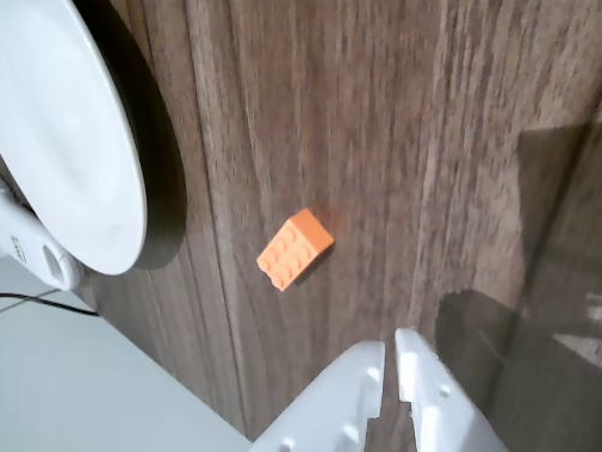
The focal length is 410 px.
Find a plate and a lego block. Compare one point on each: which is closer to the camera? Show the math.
Plate: pixel (59, 132), depth ≈ 26.3 cm
Lego block: pixel (295, 248), depth ≈ 15.8 cm
Comparison: 15.8 < 26.3
Closer to the camera: lego block
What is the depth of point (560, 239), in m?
0.106
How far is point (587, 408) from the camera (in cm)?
11.9
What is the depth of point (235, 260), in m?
0.208
